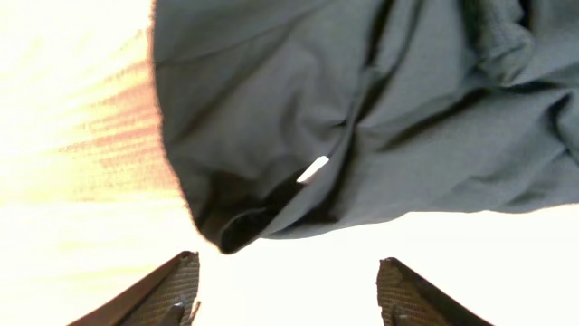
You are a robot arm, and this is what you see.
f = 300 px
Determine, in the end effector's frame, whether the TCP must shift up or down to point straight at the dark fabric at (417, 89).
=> up
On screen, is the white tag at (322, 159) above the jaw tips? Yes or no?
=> yes
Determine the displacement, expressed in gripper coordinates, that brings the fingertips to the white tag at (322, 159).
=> right by 2.5 centimeters / down by 2.5 centimeters / forward by 13.4 centimeters
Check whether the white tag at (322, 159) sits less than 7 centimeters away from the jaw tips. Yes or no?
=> no
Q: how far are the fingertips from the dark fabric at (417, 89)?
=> approx. 18.2 centimeters
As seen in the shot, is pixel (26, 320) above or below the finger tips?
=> below
